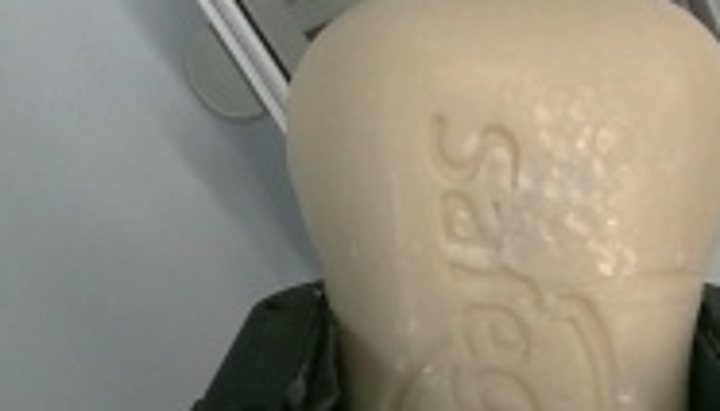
<question>Tell me how far into the scene the surface at x=145, y=195 sits, measured from the camera. Answer in cm. A rough figure will do. Leave out the unit.</question>
<answer>20</answer>
<question>Can you tell if the surface at x=512, y=378 is more than 12cm away from the camera? Answer yes or no.</question>
<answer>No</answer>
<question>What's the distance to the surface at x=656, y=277 from the camera position, in cm? A rough figure will do. Leave out the unit.</question>
<answer>8</answer>
<question>How far is the surface at x=373, y=323 from where the picture was taken, in cm? A rough figure will do. Leave out the unit.</question>
<answer>8</answer>
<question>The surface at x=512, y=378 to the surface at x=145, y=195, how far, in cm? A rough figure will do. Leave out the unit.</question>
<answer>14</answer>
<question>How far does the surface at x=404, y=32 sit from the surface at x=447, y=106, in cm? A rough figure will do. Leave out the unit.</question>
<answer>1</answer>
<question>How far is the surface at x=404, y=32 from me, looking through this camera, in cm? A rough figure will do. Leave out the unit.</question>
<answer>8</answer>
<question>What's the straight distance from the surface at x=361, y=164 over to the surface at x=656, y=277, in cm? A rough figure will do. Leave out the unit.</question>
<answer>3</answer>
